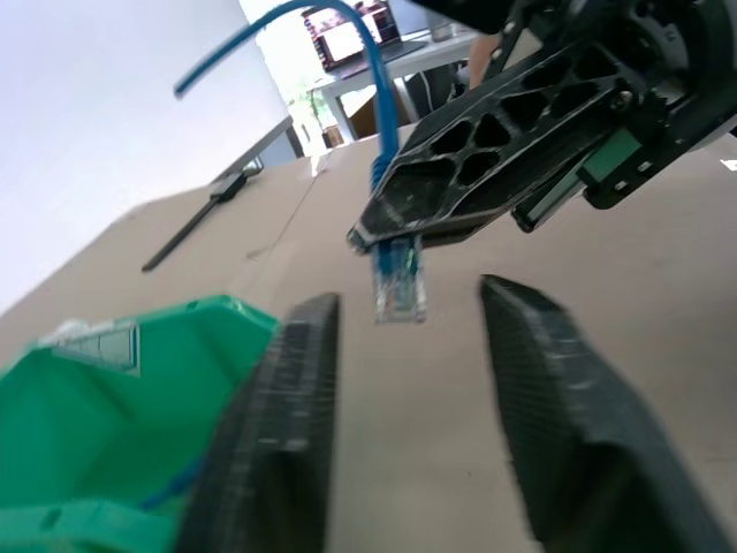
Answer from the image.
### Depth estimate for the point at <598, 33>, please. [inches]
4.2in

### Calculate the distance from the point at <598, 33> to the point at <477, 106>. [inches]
1.4in

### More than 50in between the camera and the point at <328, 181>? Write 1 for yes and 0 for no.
0

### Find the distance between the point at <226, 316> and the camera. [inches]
9.2in

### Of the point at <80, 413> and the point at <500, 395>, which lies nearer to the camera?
the point at <500, 395>

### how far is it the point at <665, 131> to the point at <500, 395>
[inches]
2.9in

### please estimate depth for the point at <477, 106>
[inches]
4.1in

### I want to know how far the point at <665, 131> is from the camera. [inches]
4.2in

